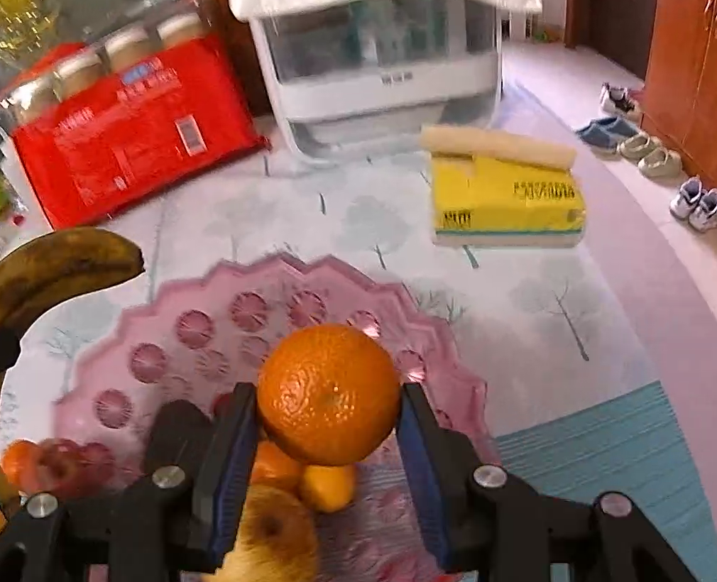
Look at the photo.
Taking 58 centimeters as the threshold, is the plate at [185, 332] beyond it from the camera? Reply YES or NO.
NO.
How far back from the lens is the red apple at [59, 465]?
21.4 centimeters.
From where the camera stands, is point [605, 176] or the yellow apple at [265, 553] closer?
The yellow apple at [265, 553].
What distance is there between the plate at [185, 332] and the yellow apple at [265, 553]?
17.8 centimeters.
Is point [447, 350] in front of point [471, 347], as seen from the camera? Reply YES or NO.
YES.
How far away does point [203, 309] sit from the point where this was shot?
30.0 centimeters.
